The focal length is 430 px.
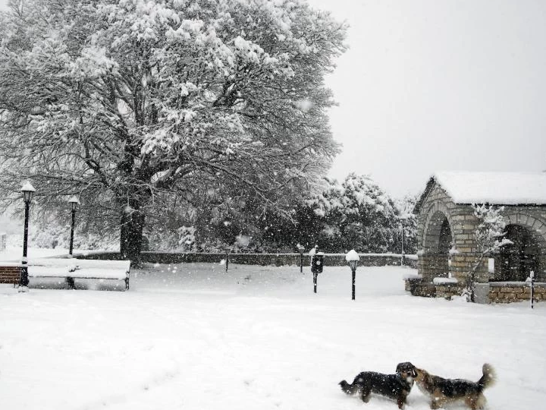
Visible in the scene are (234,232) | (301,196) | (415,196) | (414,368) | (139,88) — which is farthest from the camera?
(415,196)

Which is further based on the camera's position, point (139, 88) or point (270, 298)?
point (139, 88)

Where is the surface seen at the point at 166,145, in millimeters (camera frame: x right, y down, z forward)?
(-3168, -1768, 12608)

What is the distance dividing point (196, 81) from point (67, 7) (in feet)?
17.1

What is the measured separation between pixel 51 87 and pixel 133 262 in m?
7.77

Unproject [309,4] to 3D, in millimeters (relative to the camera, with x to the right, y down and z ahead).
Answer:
(1272, -7237, 15853)

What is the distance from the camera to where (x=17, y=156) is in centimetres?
1485

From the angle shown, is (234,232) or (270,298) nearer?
(270,298)

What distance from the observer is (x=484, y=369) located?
4.93 metres

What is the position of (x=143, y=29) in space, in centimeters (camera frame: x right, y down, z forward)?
(-386, -521, 1261)

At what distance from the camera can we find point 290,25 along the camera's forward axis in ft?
47.4

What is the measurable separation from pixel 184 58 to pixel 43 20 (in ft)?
19.6

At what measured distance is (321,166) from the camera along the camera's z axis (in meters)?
19.3

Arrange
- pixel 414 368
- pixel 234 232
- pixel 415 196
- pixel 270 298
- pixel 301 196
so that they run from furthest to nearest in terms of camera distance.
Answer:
pixel 415 196 → pixel 234 232 → pixel 301 196 → pixel 270 298 → pixel 414 368

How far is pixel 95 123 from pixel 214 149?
4084 mm

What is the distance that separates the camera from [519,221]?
42.8 feet

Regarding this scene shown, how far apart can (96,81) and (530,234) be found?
15.9 metres

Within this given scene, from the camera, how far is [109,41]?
13.6m

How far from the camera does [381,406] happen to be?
492 centimetres

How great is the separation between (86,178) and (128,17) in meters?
5.94

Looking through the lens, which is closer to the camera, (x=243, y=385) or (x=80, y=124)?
(x=243, y=385)

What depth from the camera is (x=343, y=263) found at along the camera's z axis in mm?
26846

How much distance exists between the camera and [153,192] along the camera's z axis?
578 inches
